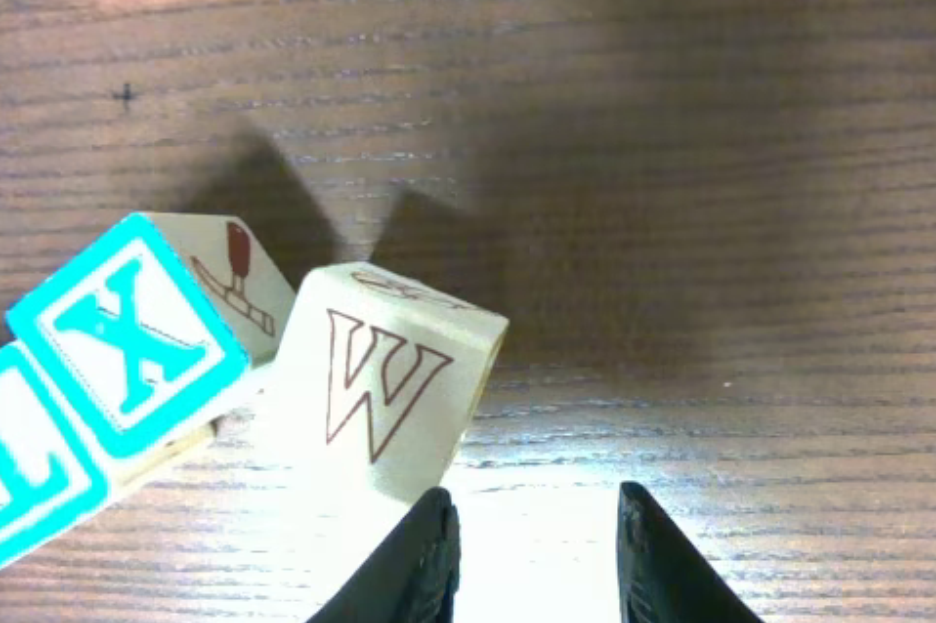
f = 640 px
> Which side of the fingers is the pale block at pixel column 387, row 350 on, and how far over?
0.020 m to the left
> In the gripper's own frame, what's the up/down move from the current aim to the pale block at pixel column 387, row 350?
0.025 m up
> What forward advance puts the fingertips level with the pale block at pixel column 387, row 350?
around 0.013 m
